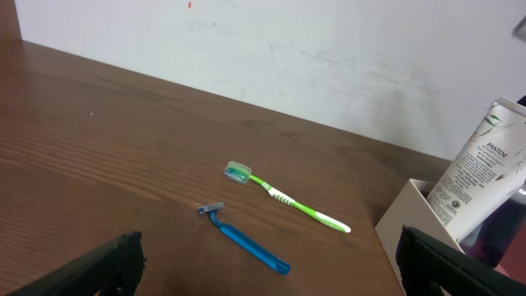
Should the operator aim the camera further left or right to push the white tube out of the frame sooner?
left
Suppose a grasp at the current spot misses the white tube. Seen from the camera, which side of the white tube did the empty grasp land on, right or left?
left
